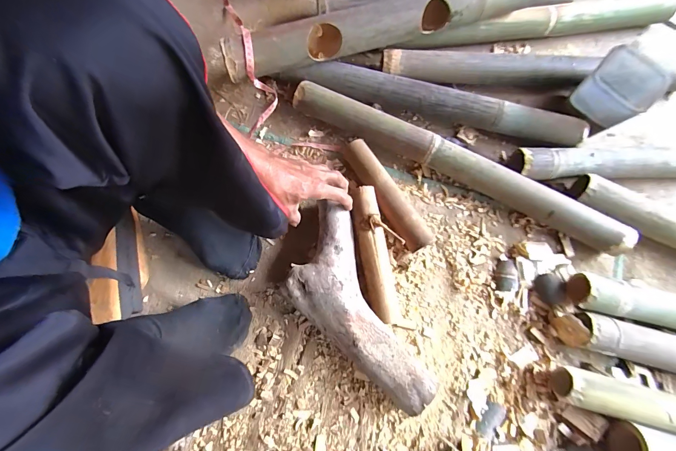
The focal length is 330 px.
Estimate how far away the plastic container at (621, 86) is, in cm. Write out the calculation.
Edges: (652, 58), (591, 122)
True span ≈ 16.3 cm
Apparent span = √((652 − 591)² + (122 − 58)²) = 88 px
Depth = focal length × true span ÷ apparent span = 330 × 16.3 ÷ 88 = 61.1 cm
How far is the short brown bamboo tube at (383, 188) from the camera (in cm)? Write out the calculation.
Edges: (347, 142), (424, 247)
True span ≈ 24.5 cm
Apparent span = √((424 − 347)² + (247 − 142)²) = 130 px
Depth = focal length × true span ÷ apparent span = 330 × 24.5 ÷ 130 = 62.2 cm
